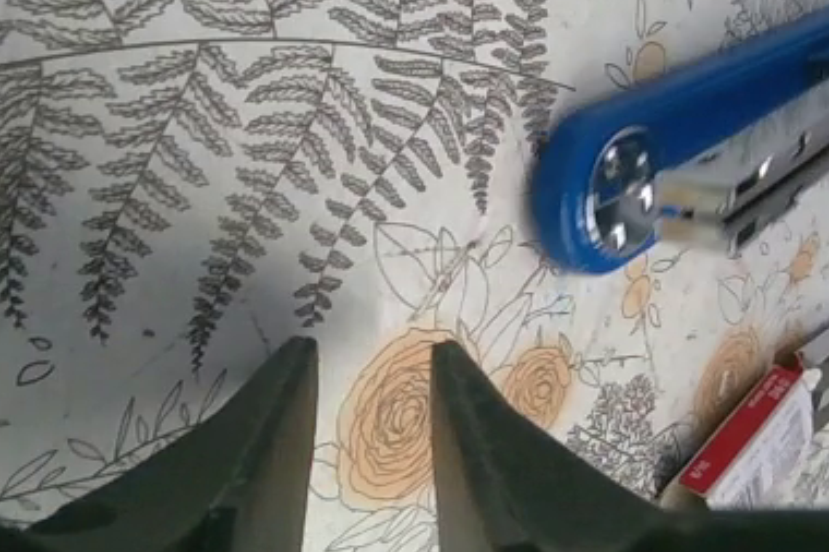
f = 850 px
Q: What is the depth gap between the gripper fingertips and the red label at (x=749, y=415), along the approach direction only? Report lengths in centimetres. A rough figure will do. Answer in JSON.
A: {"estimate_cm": 5}
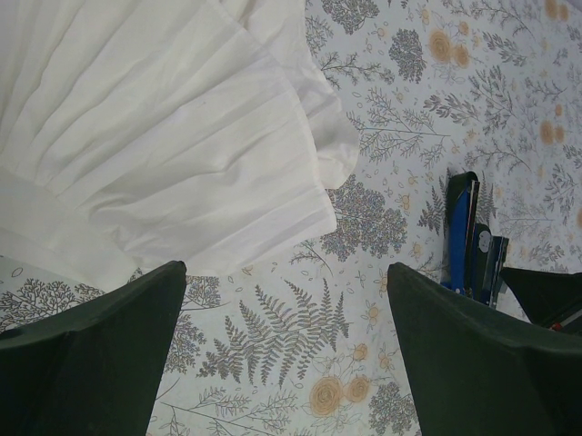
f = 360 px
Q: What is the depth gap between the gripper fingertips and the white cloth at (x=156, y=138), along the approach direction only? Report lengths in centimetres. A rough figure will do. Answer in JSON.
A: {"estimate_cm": 12}
